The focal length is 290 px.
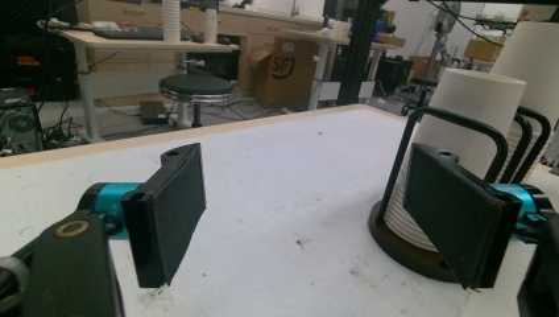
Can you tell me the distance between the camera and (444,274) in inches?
8.98

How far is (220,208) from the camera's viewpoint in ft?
0.922

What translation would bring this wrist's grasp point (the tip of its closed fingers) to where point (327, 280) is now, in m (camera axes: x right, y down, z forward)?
(0.027, 0.086, 0.104)

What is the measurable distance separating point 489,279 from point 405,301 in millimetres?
164

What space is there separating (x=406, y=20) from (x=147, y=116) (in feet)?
11.082

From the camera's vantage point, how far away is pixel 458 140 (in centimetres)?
21.1

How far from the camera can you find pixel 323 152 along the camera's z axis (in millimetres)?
434

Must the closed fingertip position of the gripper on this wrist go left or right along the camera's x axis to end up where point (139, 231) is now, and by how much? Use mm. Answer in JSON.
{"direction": "left", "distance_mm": 41}

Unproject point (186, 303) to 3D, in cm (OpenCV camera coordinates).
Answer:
(-6.1, 9.5, 18.7)

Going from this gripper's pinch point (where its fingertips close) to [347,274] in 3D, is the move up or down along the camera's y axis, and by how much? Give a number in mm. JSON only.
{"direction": "down", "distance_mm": 84}

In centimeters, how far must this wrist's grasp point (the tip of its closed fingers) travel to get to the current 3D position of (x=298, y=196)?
20.8

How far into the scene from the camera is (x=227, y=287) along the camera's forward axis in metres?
0.202

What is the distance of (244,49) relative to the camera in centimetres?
278.8

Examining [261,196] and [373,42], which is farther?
[373,42]

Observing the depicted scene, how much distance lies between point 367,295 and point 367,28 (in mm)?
1405

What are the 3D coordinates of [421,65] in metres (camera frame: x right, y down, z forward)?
(1.966, -1.289, 3.952)

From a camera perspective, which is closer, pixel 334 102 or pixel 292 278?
pixel 292 278

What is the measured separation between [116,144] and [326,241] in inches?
11.38

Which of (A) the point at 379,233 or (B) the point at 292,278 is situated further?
(A) the point at 379,233

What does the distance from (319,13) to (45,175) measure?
127.87 inches

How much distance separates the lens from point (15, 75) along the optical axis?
202.6 centimetres

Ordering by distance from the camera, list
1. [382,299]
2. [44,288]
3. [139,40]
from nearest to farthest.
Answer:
[44,288]
[382,299]
[139,40]

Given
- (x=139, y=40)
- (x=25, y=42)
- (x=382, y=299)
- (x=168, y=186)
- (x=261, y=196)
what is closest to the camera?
(x=168, y=186)

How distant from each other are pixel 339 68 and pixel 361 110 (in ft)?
6.713

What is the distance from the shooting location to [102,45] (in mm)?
1136

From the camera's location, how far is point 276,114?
2635mm

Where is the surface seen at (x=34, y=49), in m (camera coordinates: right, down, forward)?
(-1.706, -0.757, 1.980)
